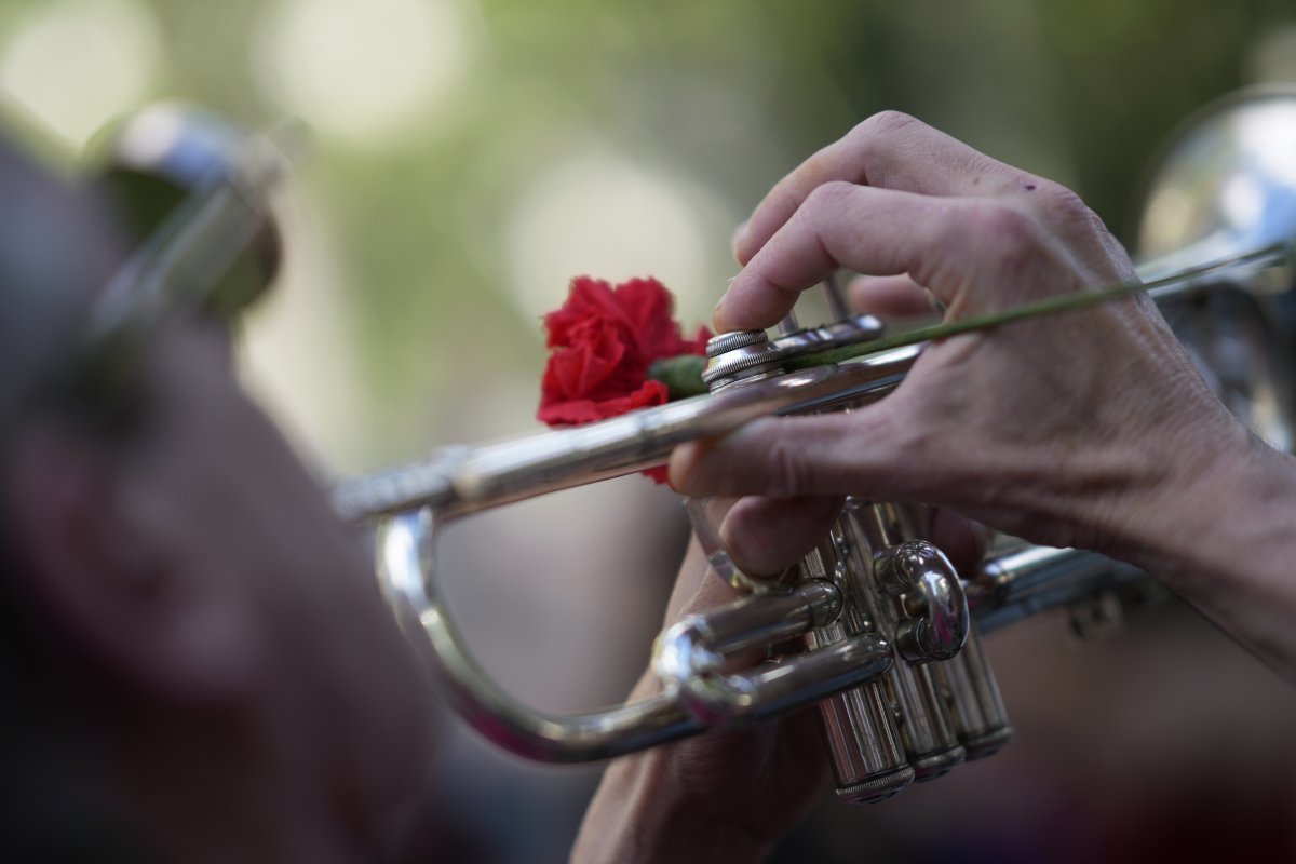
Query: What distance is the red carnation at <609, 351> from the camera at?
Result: 20.6 in.
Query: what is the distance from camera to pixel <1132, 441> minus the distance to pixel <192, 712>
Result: 2.6 in.
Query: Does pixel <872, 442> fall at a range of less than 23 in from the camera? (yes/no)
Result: Yes.
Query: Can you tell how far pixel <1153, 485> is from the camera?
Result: 18.6 in.
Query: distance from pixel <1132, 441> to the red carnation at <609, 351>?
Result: 5.5 in.
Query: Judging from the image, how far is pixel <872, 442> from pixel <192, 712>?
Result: 6.6 in.
